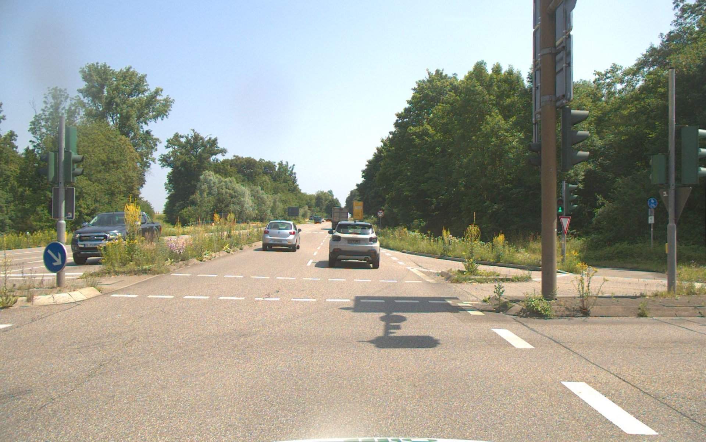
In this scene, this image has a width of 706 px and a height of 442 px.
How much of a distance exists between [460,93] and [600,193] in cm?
1258

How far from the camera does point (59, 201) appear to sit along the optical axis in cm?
6439

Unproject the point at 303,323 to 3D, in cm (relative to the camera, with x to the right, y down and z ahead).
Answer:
(-86, 156, 924)

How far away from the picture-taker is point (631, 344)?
25.9 feet

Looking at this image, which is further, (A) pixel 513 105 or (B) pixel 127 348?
(A) pixel 513 105

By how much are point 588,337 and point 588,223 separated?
94.7 ft

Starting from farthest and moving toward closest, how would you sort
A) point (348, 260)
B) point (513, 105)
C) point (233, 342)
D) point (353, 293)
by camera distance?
point (513, 105)
point (348, 260)
point (353, 293)
point (233, 342)

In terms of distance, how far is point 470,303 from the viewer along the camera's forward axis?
1205 cm

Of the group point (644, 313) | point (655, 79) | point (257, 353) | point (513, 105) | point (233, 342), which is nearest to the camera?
point (257, 353)

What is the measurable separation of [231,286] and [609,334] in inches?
342

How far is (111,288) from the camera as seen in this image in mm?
13238

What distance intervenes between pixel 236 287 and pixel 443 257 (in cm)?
1597

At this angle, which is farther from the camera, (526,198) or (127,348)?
(526,198)

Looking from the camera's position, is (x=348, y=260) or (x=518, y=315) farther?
(x=348, y=260)

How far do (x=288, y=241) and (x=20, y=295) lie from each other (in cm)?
1735

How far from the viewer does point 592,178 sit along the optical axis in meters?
36.6

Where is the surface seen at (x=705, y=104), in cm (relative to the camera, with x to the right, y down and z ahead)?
(1568, -486, 2689)

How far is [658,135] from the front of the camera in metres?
31.4

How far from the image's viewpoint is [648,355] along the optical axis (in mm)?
7299

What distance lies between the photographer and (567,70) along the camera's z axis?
11133mm

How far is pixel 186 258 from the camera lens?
19043mm

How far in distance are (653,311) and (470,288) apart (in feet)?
16.4

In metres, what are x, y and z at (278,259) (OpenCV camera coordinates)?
(-3.24, 1.62, 24.08)
